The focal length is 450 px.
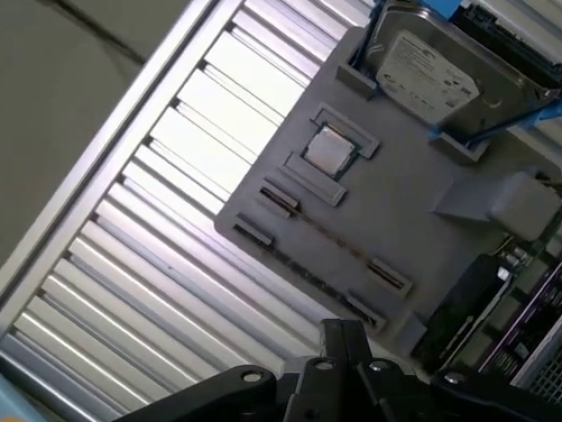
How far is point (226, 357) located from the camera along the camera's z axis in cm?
38.1

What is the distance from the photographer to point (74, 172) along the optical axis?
0.383 m

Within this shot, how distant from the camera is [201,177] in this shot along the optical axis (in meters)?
0.377

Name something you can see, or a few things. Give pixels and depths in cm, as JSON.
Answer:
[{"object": "ram", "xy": [332, 239], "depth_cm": 36.3}]

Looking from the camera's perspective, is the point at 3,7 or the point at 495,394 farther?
the point at 3,7

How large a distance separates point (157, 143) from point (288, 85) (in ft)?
0.397

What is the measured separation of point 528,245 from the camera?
28.6cm

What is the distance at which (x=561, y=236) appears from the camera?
360 millimetres

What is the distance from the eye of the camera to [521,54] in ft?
0.678

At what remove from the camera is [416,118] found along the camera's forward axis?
0.350 m

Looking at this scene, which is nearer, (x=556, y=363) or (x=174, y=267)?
(x=556, y=363)

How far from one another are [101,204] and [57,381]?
0.155m

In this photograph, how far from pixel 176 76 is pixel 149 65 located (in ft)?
0.079

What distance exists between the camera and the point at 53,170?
1.185 meters

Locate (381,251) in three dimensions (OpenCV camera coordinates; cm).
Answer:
(8.3, 3.4, 36.2)

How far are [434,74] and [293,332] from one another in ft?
0.762

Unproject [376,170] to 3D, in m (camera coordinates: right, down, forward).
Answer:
(0.078, -0.034, 0.359)

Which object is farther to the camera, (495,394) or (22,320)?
(22,320)
